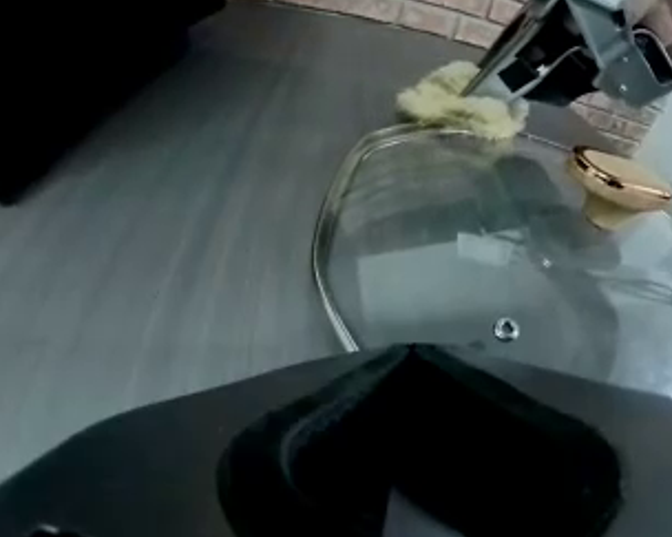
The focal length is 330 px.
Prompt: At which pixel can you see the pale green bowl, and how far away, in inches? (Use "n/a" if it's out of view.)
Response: n/a

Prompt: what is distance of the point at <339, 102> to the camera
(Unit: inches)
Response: 10.6

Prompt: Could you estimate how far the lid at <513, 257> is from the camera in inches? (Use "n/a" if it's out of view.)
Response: 7.0

